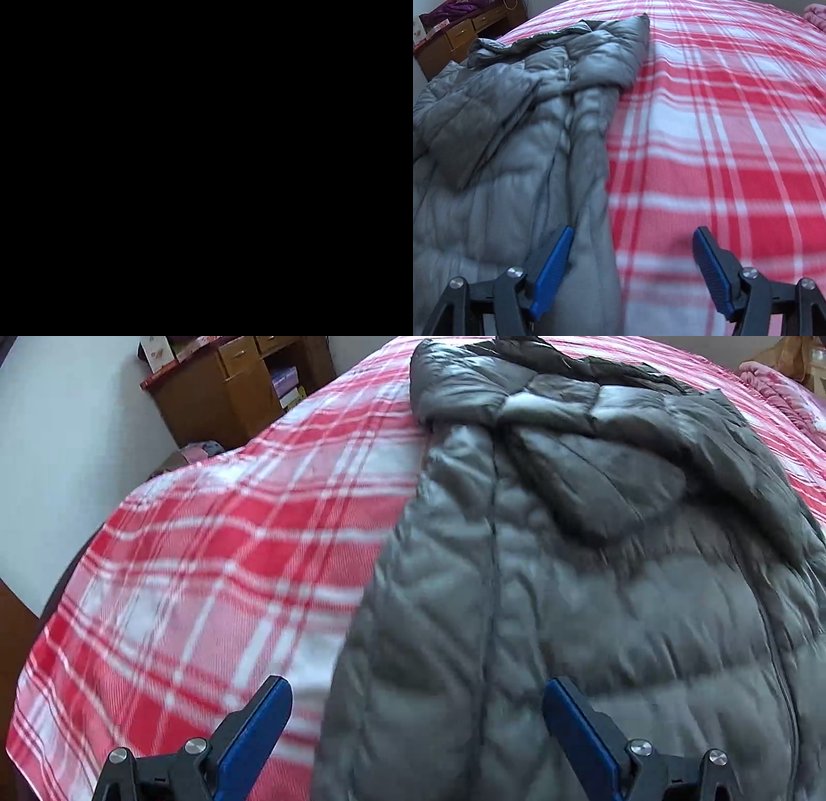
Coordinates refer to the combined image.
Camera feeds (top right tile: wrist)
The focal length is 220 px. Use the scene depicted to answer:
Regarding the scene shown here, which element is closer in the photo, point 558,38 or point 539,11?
point 558,38

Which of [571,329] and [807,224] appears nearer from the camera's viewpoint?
[571,329]

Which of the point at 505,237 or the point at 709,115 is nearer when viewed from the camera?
the point at 505,237

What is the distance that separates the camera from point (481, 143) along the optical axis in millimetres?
160

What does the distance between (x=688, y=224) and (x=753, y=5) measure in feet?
3.543

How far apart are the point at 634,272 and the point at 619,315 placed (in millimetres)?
25

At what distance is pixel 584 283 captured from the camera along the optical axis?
0.098 meters

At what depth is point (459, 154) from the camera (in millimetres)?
158

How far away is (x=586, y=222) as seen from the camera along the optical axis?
0.119m

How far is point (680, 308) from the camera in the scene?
0.093 m

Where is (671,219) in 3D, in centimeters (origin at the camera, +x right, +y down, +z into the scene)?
(3.2, 3.1, 12.7)

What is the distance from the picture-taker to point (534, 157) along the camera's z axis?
0.488ft

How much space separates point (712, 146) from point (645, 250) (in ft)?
0.309

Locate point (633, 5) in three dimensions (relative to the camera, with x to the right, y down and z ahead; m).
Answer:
(0.038, -0.545, 0.583)

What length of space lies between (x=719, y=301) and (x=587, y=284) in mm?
64

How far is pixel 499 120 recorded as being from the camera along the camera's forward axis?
0.165 metres

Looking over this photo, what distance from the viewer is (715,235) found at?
0.115 m

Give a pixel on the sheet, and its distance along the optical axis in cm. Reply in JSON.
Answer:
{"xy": [761, 144], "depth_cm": 15.4}
